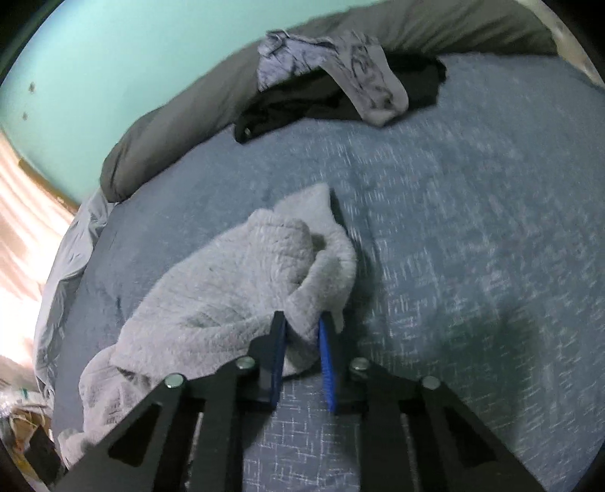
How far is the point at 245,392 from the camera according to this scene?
0.226ft

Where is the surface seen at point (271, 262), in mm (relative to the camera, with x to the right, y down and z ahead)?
(-20, 3, 149)

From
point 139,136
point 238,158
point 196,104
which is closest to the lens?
point 238,158

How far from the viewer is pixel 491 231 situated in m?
0.136

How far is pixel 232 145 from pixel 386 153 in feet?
1.164

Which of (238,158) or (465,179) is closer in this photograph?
(465,179)

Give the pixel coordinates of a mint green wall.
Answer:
(114,57)

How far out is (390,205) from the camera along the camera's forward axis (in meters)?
0.192

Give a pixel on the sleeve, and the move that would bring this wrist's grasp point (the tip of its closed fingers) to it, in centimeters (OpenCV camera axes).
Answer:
(242, 280), offset (-4.6, -1.9, 4.1)

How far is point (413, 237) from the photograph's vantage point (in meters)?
0.166

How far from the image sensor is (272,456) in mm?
119

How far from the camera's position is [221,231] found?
0.284 metres

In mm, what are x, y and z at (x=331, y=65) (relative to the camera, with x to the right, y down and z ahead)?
(51, -338, 301)

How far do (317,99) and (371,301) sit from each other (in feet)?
1.131

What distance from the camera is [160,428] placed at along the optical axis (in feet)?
0.143

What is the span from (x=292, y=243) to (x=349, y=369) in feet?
0.297

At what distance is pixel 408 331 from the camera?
13.3 centimetres

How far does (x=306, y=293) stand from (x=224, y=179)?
314 mm

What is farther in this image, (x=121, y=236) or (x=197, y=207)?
(x=121, y=236)
